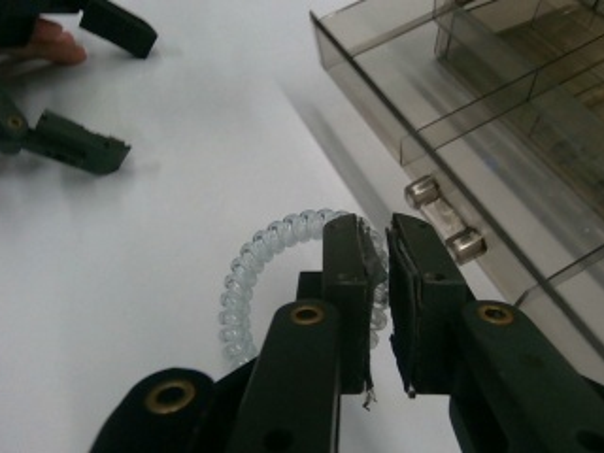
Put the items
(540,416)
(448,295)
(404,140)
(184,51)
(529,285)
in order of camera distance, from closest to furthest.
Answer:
(540,416), (448,295), (529,285), (404,140), (184,51)

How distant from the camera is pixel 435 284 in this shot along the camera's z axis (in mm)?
73

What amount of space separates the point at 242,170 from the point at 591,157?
16.6 cm

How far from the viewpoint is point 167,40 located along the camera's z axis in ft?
0.944

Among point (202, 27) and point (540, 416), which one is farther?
point (202, 27)

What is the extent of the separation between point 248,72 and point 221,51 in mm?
30

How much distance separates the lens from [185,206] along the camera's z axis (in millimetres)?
212

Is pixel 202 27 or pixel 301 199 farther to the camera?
pixel 202 27

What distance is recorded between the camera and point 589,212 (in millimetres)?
179

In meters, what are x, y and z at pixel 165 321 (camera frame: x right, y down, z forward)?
(-0.058, 0.041, 0.181)

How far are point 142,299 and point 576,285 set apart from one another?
188 millimetres

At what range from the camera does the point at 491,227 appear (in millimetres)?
119

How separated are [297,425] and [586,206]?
0.190 m

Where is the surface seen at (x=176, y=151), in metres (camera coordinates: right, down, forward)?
(-0.068, -0.041, 0.232)

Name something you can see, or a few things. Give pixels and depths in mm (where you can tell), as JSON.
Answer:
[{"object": "clear spiral hair tie", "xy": [240, 284]}, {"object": "lowest drawer", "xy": [552, 123], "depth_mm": 182}]

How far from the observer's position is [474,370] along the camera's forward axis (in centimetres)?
6.2

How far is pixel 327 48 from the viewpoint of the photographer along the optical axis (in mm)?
184

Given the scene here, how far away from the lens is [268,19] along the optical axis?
28.7 centimetres
